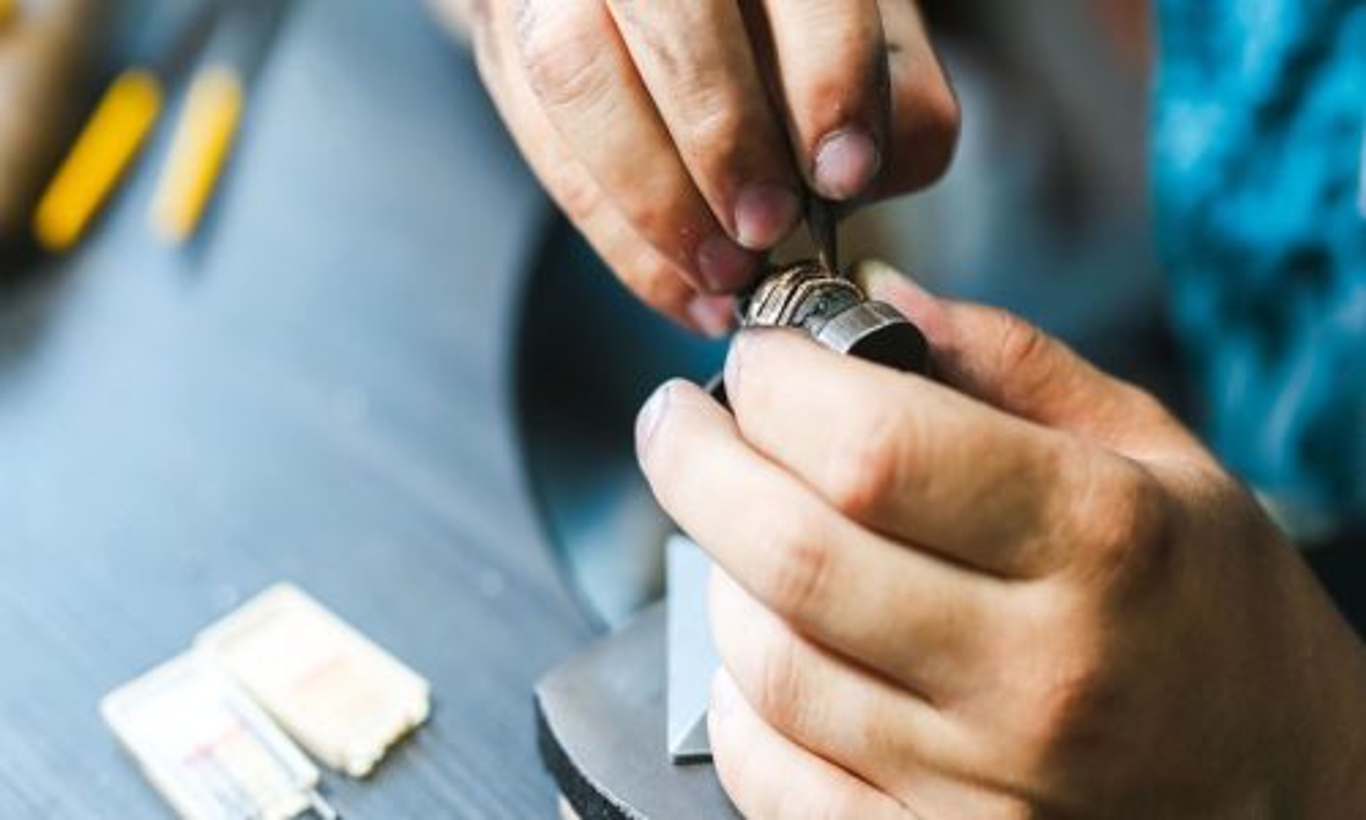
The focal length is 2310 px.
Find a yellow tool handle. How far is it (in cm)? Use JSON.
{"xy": [99, 159], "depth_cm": 48.6}
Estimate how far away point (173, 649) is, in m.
0.395
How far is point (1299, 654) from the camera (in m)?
0.336
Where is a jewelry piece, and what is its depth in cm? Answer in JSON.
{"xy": [837, 315], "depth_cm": 32.8}
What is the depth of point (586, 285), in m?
0.482
